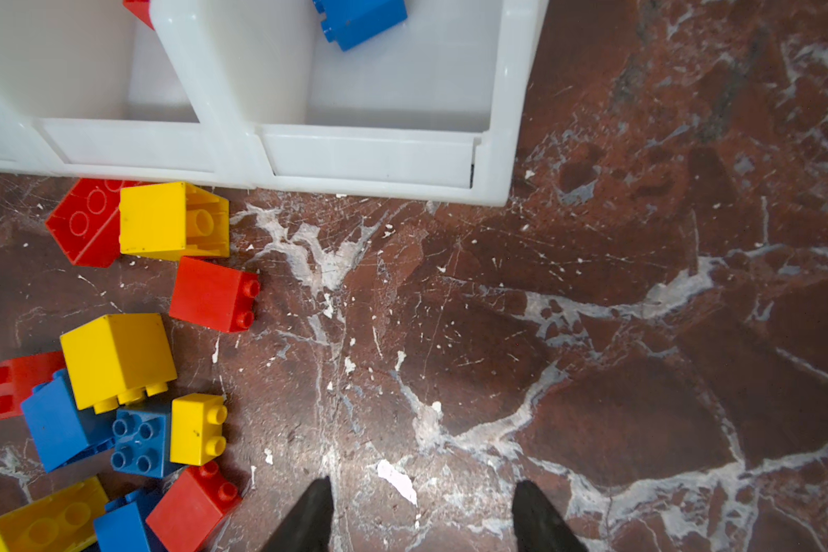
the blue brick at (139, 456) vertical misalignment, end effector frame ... down by 6.7 cm
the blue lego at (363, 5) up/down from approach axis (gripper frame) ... up by 12.9 cm
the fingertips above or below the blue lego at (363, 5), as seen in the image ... below
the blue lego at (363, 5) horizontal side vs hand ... left
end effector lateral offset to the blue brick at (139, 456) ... left by 14.9 cm
